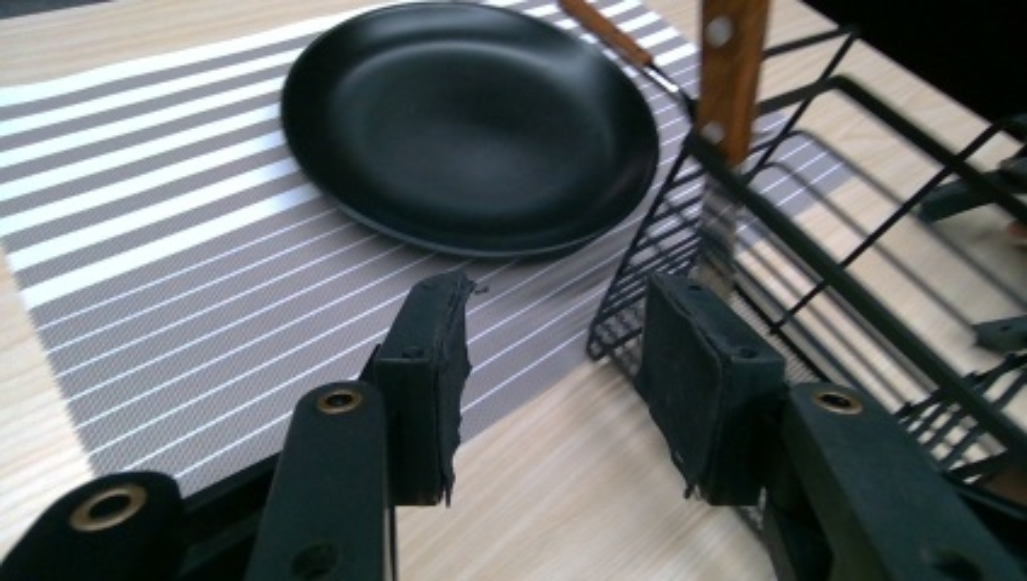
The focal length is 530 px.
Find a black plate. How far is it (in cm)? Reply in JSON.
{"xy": [468, 127], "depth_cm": 31.6}
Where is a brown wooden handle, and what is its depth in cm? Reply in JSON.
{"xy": [732, 30], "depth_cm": 11.8}
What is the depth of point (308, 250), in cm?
25.9
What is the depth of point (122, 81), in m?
0.304
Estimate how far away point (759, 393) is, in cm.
7.4
